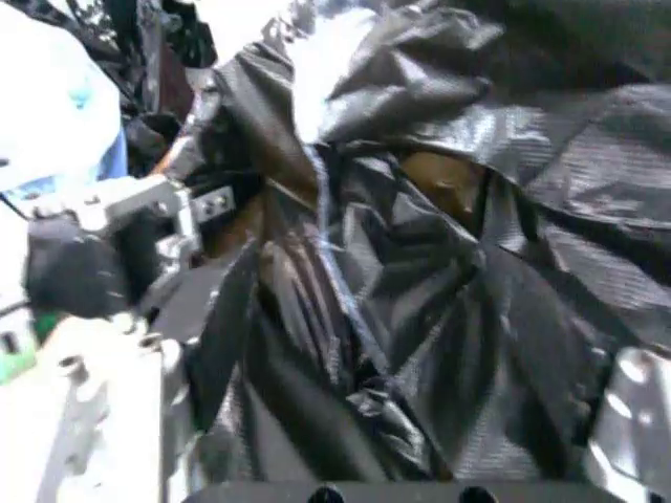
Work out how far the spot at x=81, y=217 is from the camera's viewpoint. 13.2 centimetres.
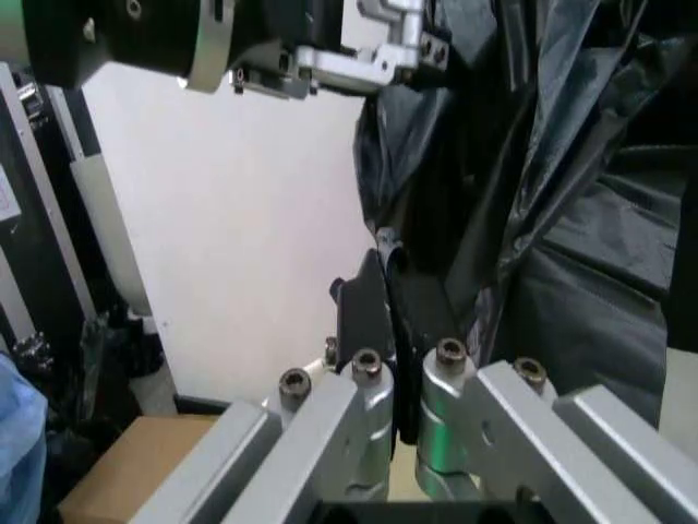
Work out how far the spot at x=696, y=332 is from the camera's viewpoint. 33.6 centimetres.
